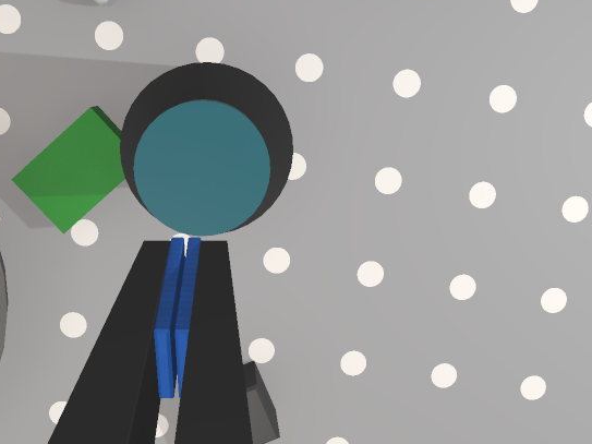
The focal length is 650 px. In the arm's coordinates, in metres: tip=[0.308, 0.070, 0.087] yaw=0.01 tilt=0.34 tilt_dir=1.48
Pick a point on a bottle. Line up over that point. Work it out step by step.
Bottle: pixel (206, 148)
Spot straight below the gripper: (195, 227)
Error right in the image ≈ 0.002 m
Error up in the image ≈ 0.017 m
Image right, in the arm's axes = (cos(yaw), sin(yaw)) = (cos(0.01), sin(0.01)) = (1.000, 0.010)
Image up, in the arm's axes = (-sin(yaw), cos(yaw)) = (-0.010, 1.000)
Move = error right × image right + error up × image up = 0.002 × (1.000, 0.010) + 0.017 × (-0.010, 1.000) = (0.002, 0.017) m
Target = tip + move = (0.308, 0.070) + (0.002, 0.017) = (0.310, 0.087) m
Distance to move = √(0.002² + 0.017²) = 0.017 m
Lined up already (within 0.02 m)? 0.017 < 0.02, so yes
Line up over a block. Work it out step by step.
Block: pixel (74, 169)
Spot straight below the gripper: (195, 227)
Error right in the image ≈ -0.054 m
Error up in the image ≈ -0.003 m
Image right, in the arm's axes = (cos(yaw), sin(yaw)) = (cos(0.01), sin(0.01)) = (1.000, 0.010)
Image up, in the arm's axes = (-sin(yaw), cos(yaw)) = (-0.010, 1.000)
Move = error right × image right + error up × image up = -0.054 × (1.000, 0.010) + (-0.003) × (-0.010, 1.000) = (-0.054, -0.004) m
Target = tip + move = (0.308, 0.070) + (-0.054, -0.004) = (0.254, 0.066) m
Distance to move = √((-0.054)² + (-0.004)²) = 0.054 m
Lined up already (within 0.02 m)? 0.054 ≥ 0.02, so no
